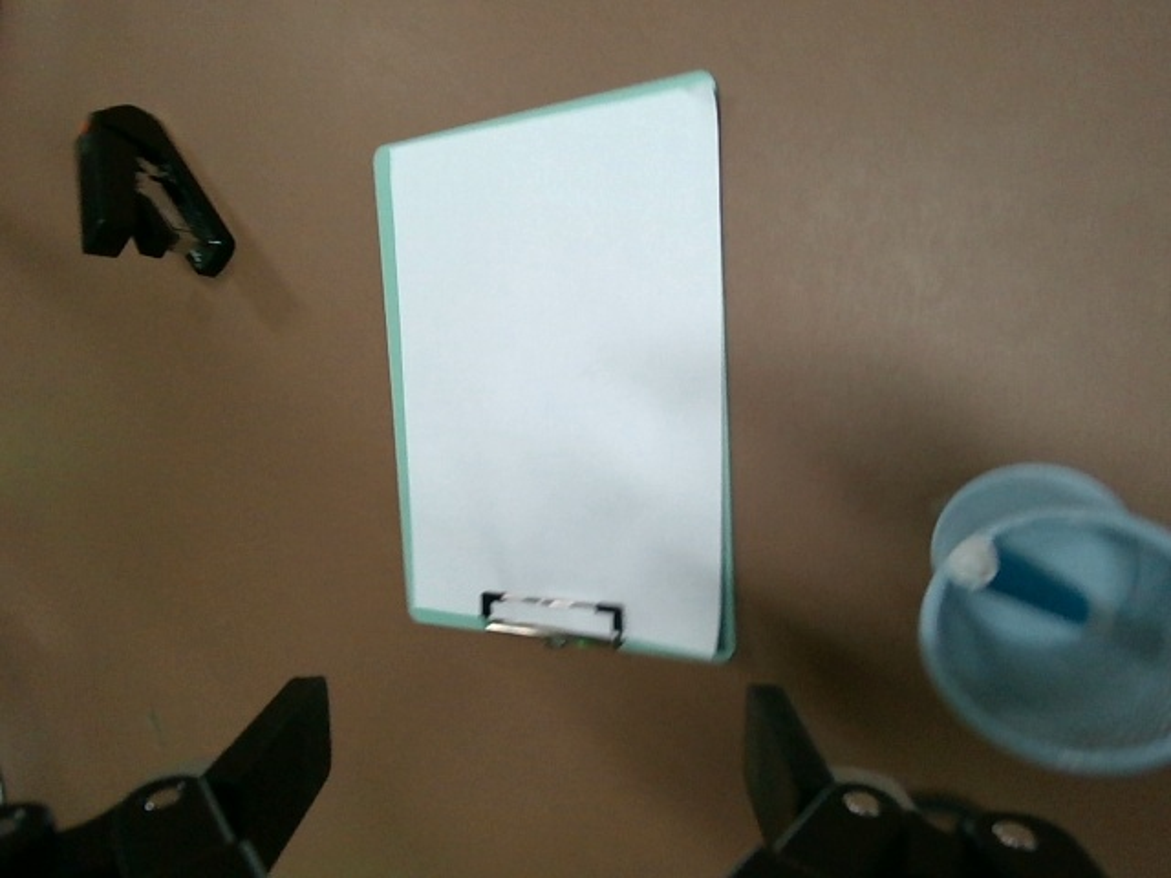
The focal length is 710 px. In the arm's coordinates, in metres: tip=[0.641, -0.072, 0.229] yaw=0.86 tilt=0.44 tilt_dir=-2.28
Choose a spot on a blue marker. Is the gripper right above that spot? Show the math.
Blue marker: at (1034, 577)
Going straight down, the gripper lands at: (752, 508)
Gap right in the picture ≈ 0.120 m
Gap up in the picture ≈ -0.006 m
Picture right, in the arm's axes = (cos(yaw), sin(yaw)) = (cos(0.86), sin(0.86)) = (0.652, 0.758)
Picture up, in the arm's axes = (-sin(yaw), cos(yaw)) = (-0.758, 0.652)
Move = gap right × picture right + gap up × picture up = 0.120 × (0.652, 0.758) + (-0.006) × (-0.758, 0.652) = (0.083, 0.087) m
New position = tip + move = (0.641, -0.072) + (0.083, 0.087) = (0.724, 0.015) m
Length of the move = √(0.083² + 0.087²) = 0.120 m
Lined up (within 0.02 m)? 0.120 ≥ 0.02, so no
